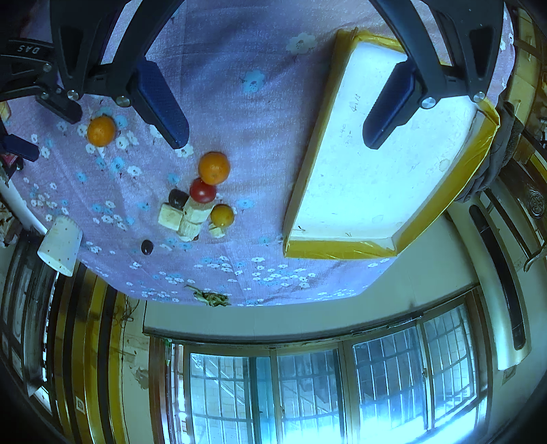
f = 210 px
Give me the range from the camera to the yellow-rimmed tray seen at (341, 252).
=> 13.7 inches.
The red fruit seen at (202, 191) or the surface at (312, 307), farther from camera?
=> The surface at (312, 307).
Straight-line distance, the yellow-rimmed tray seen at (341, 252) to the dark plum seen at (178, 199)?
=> 10.7 inches.
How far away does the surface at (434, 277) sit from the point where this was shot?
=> 49.4 inches.
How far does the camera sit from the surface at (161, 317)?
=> 45.5 inches.
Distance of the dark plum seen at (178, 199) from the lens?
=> 9.8 inches.
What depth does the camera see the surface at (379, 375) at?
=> 41.1 inches.
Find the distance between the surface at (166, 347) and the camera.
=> 41.7 inches.
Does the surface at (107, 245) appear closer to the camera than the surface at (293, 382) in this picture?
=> Yes.
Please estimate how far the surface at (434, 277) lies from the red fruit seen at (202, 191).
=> 69.6 inches.
